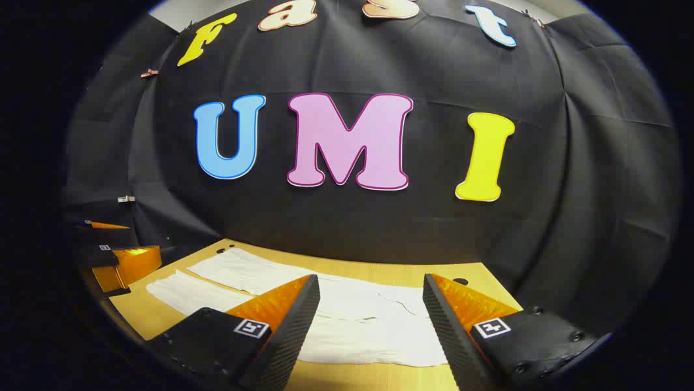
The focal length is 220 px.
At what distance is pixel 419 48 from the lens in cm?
44.3

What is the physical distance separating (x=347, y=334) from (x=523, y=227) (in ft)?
2.252

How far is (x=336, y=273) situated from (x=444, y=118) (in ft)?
2.033

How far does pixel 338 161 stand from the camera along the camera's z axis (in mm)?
569

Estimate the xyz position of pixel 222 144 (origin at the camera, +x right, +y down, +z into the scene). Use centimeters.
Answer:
(-42.3, -18.4, 59.5)

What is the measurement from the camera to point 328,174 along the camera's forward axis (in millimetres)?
590

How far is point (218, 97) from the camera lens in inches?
21.64

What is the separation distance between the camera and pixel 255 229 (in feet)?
2.282

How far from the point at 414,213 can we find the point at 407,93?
1.291 feet

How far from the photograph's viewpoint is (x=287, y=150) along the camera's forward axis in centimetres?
59.7

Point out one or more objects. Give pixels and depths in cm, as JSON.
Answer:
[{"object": "trousers", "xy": [365, 331], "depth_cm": 35.7}]

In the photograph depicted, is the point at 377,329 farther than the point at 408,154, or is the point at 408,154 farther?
the point at 408,154

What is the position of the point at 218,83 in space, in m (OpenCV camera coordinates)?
(-0.470, -0.435, 0.535)

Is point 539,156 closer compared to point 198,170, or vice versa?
point 539,156

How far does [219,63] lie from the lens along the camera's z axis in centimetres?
51.3

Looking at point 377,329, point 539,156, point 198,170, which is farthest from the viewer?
point 198,170

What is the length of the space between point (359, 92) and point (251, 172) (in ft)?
1.419

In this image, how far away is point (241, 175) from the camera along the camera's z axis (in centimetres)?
62.3
